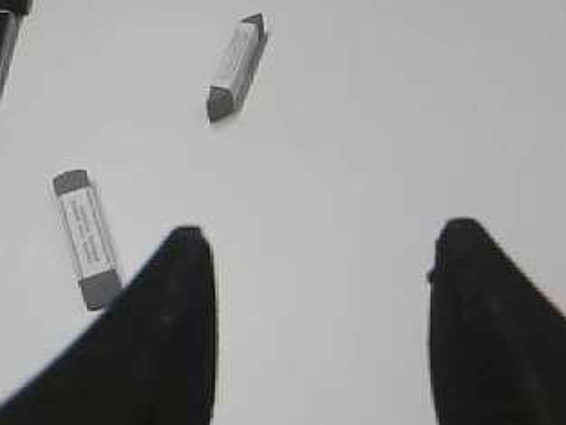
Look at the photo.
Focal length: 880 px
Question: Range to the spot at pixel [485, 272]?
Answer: 4.0 inches

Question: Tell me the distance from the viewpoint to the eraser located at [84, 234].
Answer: 14.9 inches

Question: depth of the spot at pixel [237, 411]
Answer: 13.3 inches

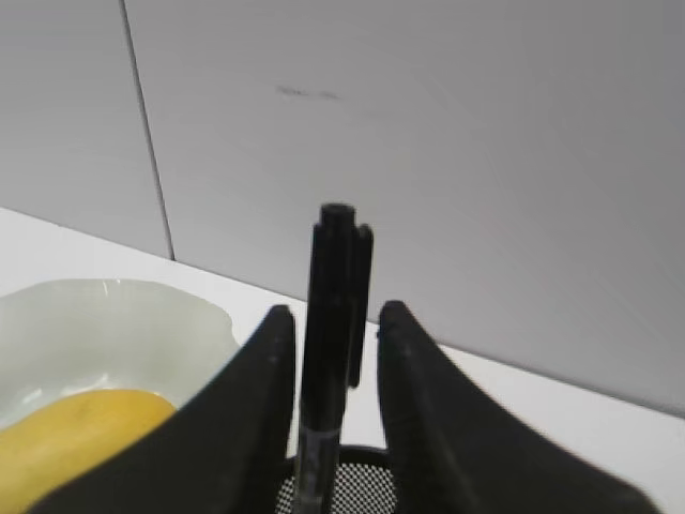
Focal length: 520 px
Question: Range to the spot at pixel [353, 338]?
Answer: 4.5 inches

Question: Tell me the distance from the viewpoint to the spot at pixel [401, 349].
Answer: 3.8 inches

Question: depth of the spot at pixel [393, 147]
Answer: 12.0 inches

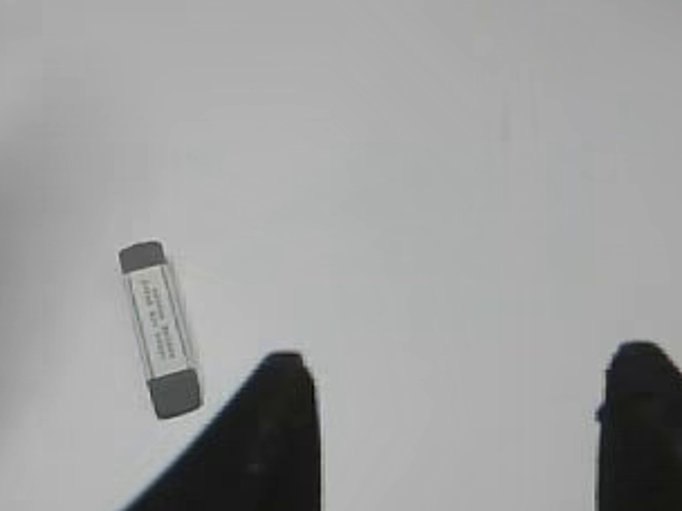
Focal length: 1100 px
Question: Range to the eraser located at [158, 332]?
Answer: 14.9 inches

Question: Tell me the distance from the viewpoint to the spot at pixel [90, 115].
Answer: 17.2 inches

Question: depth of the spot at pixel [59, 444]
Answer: 14.1 inches

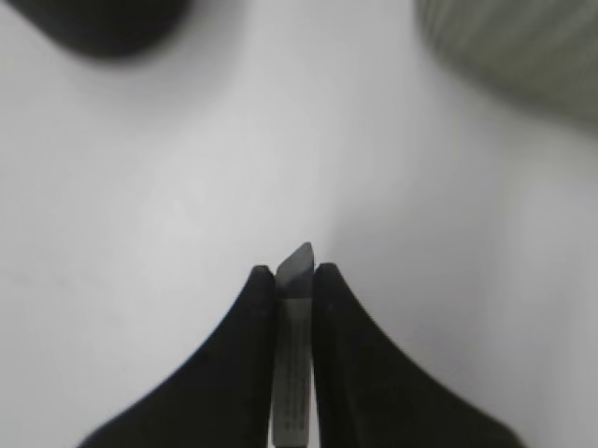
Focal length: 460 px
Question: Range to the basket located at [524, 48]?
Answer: 6.5 inches

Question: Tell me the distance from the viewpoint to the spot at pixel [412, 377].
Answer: 2.8 inches

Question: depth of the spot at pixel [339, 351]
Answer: 3.1 inches

